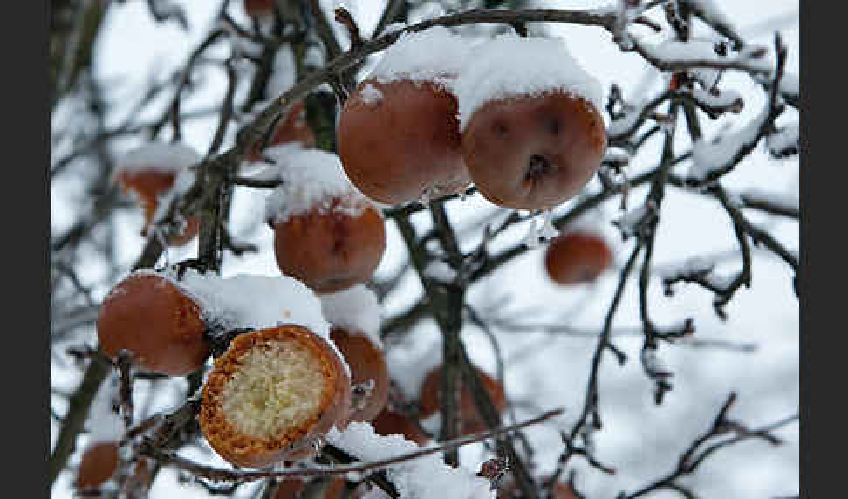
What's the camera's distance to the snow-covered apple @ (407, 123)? That's 25.6 inches.
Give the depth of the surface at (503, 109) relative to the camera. I'd say 24.6 inches.
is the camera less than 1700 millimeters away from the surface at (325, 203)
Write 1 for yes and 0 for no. 1
